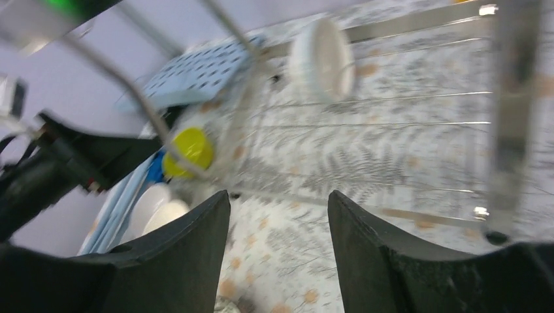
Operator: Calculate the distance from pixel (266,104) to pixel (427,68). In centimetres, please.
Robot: 29.6 centimetres.
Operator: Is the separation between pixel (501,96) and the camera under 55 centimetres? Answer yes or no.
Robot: Yes.
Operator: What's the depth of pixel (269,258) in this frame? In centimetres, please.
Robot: 42.2 centimetres.
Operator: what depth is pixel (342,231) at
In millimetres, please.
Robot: 114 millimetres.
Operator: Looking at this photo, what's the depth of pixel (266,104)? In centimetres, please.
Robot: 58.0 centimetres.
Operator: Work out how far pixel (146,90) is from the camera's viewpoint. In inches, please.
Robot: 31.5 inches.
